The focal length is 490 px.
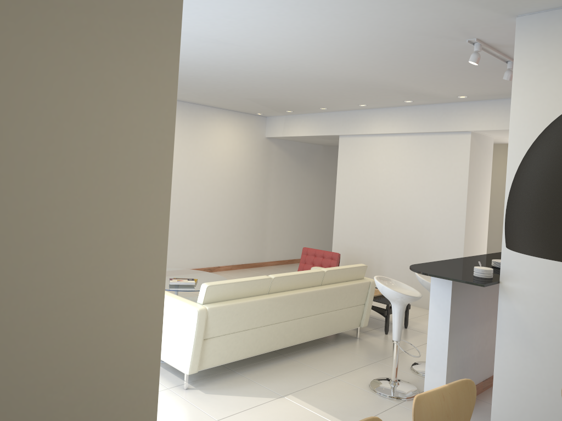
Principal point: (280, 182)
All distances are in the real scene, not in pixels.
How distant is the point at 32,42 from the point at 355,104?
6773mm

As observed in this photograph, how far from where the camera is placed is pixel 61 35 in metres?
1.74

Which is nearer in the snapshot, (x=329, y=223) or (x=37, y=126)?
(x=37, y=126)

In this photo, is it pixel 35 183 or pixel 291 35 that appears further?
pixel 291 35

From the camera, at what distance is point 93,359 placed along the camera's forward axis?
1.87m

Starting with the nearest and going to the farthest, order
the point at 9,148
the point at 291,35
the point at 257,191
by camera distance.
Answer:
the point at 9,148 < the point at 291,35 < the point at 257,191

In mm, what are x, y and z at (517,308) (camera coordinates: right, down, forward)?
(1716, 922, 3520)

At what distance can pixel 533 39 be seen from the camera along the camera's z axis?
3.53 metres

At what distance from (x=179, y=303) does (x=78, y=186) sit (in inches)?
106

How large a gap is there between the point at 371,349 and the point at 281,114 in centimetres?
542

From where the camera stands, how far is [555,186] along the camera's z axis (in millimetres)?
1170

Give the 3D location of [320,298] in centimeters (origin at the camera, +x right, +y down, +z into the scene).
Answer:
(42, 124, 517)

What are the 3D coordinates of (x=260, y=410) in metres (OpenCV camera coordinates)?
(-0.17, 1.84, 3.91)

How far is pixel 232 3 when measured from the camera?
3726 mm

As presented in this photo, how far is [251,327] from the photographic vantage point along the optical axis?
4.56 metres

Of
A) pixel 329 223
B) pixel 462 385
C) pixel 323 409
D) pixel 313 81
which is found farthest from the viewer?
pixel 329 223

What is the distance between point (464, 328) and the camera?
423 cm

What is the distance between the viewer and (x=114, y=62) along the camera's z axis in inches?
74.0

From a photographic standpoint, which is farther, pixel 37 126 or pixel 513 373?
pixel 513 373

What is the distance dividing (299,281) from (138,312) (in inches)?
124

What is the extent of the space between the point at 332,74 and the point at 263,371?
11.4 feet

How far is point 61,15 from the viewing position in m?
1.73

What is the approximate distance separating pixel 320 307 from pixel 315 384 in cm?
91
